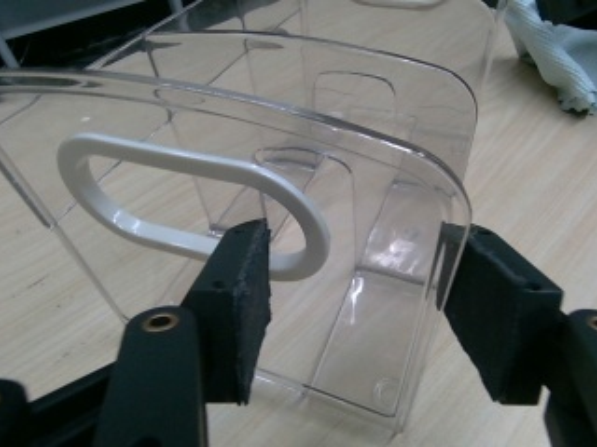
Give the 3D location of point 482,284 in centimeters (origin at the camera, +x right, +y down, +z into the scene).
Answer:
(3.9, 1.3, 8.3)

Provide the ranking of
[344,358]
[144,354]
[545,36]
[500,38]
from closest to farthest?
[144,354] → [344,358] → [545,36] → [500,38]

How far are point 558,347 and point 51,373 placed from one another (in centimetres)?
22.5

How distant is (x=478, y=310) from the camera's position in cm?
8.4

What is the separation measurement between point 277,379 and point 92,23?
7.986 feet

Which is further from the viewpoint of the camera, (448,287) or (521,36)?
(521,36)

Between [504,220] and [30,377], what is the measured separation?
28.1cm

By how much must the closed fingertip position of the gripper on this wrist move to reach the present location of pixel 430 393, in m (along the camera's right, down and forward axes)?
(0.045, 0.072, 0.072)

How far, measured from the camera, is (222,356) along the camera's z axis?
7.5 centimetres

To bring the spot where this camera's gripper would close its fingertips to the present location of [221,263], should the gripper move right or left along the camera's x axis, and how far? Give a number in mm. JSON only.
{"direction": "left", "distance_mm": 32}

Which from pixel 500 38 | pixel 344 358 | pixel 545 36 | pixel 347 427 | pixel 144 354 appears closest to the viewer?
pixel 144 354

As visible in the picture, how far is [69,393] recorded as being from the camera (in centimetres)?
6.4

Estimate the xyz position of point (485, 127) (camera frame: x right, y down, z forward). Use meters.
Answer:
(0.156, -0.080, 0.327)

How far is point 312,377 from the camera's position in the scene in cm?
19.5

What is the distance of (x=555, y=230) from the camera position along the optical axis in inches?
9.67

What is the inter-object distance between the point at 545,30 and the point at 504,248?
1.096ft

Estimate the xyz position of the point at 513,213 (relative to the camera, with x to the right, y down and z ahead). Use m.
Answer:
(0.142, -0.007, 0.258)

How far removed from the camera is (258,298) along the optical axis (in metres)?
0.09

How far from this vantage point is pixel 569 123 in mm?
323

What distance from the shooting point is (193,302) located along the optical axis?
7.4cm

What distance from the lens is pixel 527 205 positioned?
26.2 centimetres

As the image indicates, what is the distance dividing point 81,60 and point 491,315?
2.40m

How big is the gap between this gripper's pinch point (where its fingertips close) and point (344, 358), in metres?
0.11

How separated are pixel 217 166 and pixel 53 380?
174 millimetres

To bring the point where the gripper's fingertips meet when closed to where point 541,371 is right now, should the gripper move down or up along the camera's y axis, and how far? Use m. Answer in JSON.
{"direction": "down", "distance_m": 0.020}

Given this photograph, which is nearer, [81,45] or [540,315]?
[540,315]
